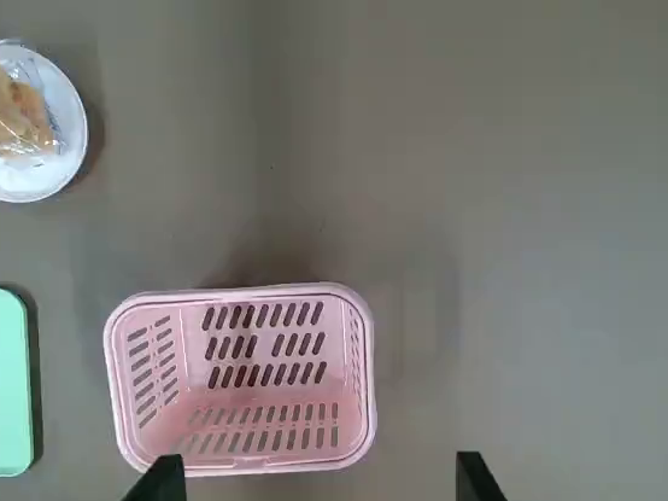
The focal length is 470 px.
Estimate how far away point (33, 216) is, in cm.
60.2
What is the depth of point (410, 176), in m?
0.60
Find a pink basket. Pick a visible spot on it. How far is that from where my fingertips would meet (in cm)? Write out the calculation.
Where the fingertips would meet: at (324, 455), depth ≈ 15.6 cm
Pink basket: at (250, 379), depth ≈ 63.6 cm
Forward = object depth − fingertip depth = 63.6 − 15.6 = 48.0 cm
Right of the fingertips ≈ -12.7 cm
Down from the fingertips ≈ 6.5 cm
Distance = √(forward² + right² + down²) = √(48.0² + (-12.7)² + 6.5²) = 50.1 cm
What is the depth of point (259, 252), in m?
0.61
